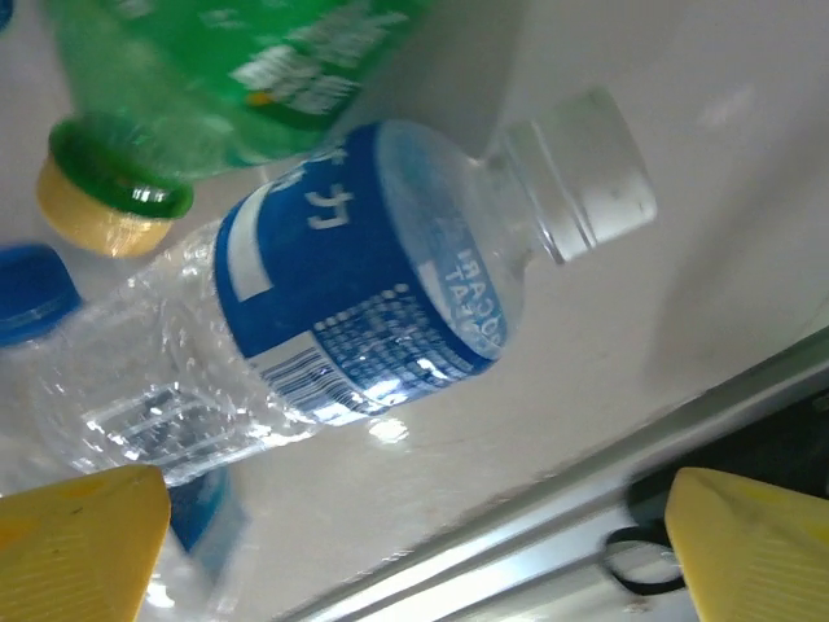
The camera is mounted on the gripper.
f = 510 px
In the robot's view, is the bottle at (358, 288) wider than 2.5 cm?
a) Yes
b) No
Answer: a
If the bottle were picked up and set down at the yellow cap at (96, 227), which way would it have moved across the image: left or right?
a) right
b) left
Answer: b
